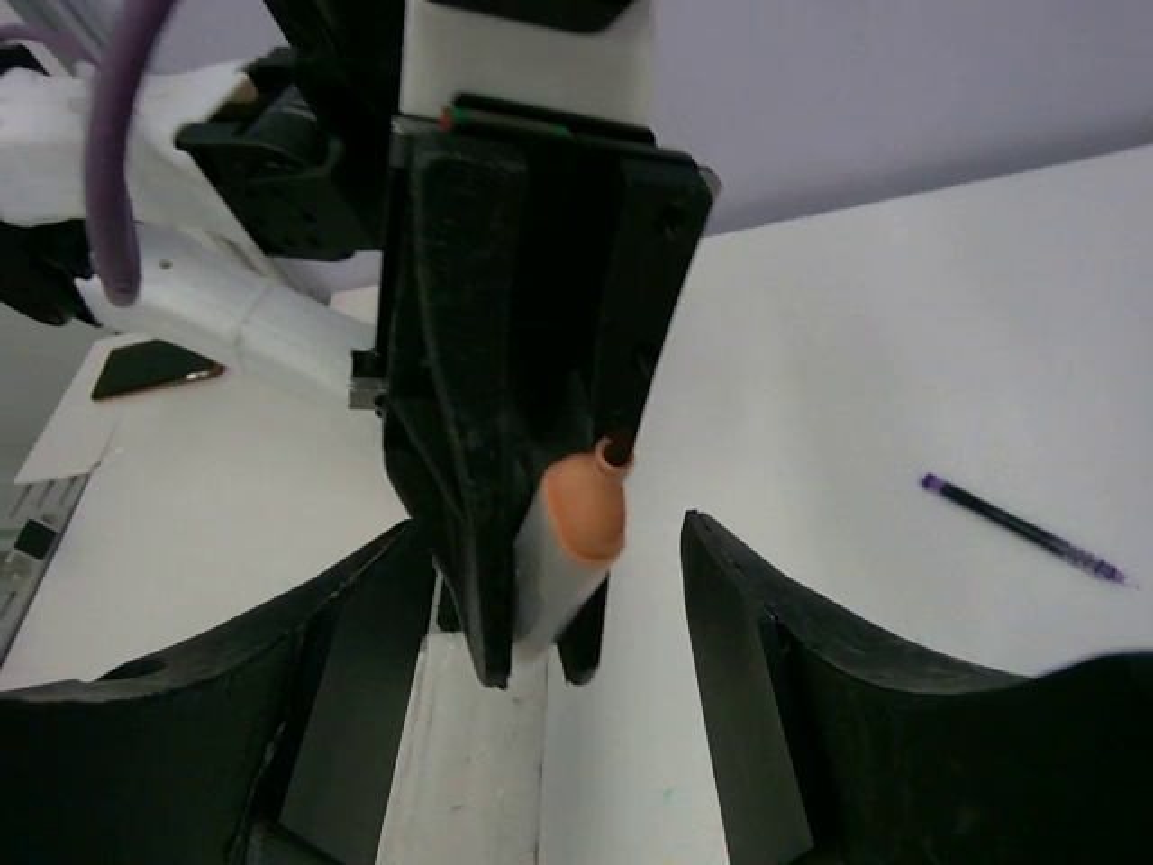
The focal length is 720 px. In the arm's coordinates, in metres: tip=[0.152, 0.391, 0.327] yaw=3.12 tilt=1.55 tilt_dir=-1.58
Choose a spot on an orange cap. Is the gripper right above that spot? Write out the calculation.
Orange cap: pixel (582, 487)
Spot straight below the gripper: (555, 529)
Error right in the image ≈ 0.010 m
Error up in the image ≈ -0.001 m
Image right, in the arm's axes = (cos(yaw), sin(yaw)) = (cos(3.12), sin(3.12)) = (-1.000, 0.022)
Image up, in the arm's axes = (-sin(yaw), cos(yaw)) = (-0.022, -1.000)
Move = error right · image right + error up · image up = 0.010 · (-1.000, 0.022) + (-0.001) · (-0.022, -1.000) = (-0.010, 0.001) m
New position = tip + move = (0.152, 0.391) + (-0.010, 0.001) = (0.142, 0.392) m
Length of the move = √((-0.010)² + 0.001²) = 0.010 m
Lined up (within 0.02 m)? 0.010 < 0.02, so yes
